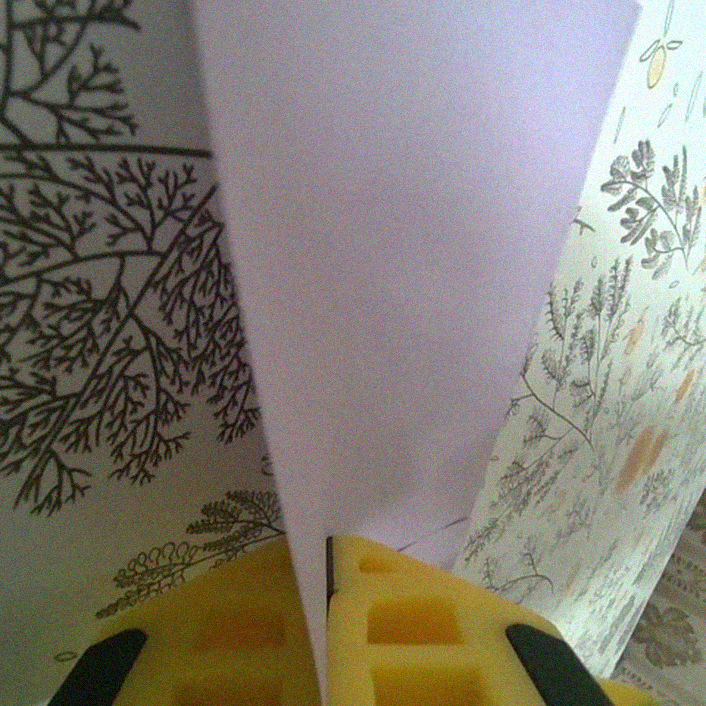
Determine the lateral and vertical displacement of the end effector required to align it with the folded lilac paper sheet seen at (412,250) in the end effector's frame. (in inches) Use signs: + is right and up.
[0.6, 1.8]
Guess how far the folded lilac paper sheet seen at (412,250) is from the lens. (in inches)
3.9
